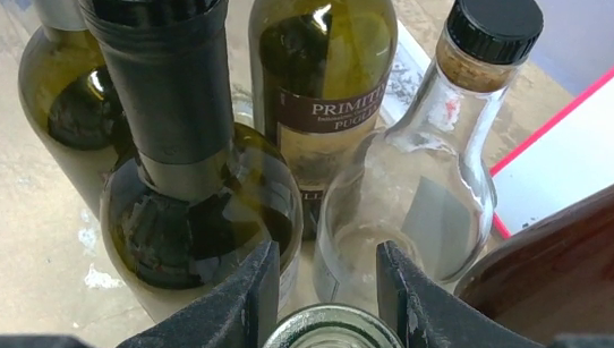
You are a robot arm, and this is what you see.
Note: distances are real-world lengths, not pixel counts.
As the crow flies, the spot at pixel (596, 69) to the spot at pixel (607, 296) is 14 inches.
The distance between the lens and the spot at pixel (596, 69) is 18 inches.
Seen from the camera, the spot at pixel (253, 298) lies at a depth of 4 inches.
